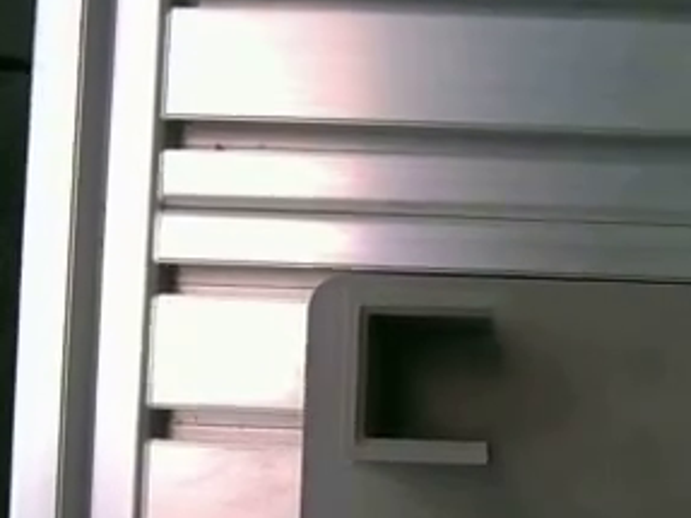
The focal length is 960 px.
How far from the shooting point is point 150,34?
280 millimetres

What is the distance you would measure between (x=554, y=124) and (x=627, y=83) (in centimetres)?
2.3

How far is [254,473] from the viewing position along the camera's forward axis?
0.846 ft

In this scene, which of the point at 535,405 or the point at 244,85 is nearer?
the point at 535,405

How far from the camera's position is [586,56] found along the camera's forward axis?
0.876ft

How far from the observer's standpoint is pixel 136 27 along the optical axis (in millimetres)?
281

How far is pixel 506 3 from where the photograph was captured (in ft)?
0.905

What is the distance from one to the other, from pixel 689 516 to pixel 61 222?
0.615ft

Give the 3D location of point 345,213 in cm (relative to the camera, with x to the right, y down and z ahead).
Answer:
(0.0, -1.2, 26.9)

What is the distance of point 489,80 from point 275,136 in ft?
0.200

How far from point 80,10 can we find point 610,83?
0.484 feet

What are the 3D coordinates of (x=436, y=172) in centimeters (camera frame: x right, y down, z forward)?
(2.5, -2.3, 26.7)

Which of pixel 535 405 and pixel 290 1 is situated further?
pixel 290 1

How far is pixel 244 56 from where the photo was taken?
0.277 m

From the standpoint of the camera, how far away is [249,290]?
0.883ft

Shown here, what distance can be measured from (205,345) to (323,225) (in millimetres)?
46

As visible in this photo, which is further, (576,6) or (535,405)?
(576,6)

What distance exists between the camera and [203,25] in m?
0.279

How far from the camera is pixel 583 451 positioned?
24.3cm

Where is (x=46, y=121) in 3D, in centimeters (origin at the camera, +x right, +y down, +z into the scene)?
(-8.2, -3.7, 27.9)

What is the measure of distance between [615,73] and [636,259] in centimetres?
5.1
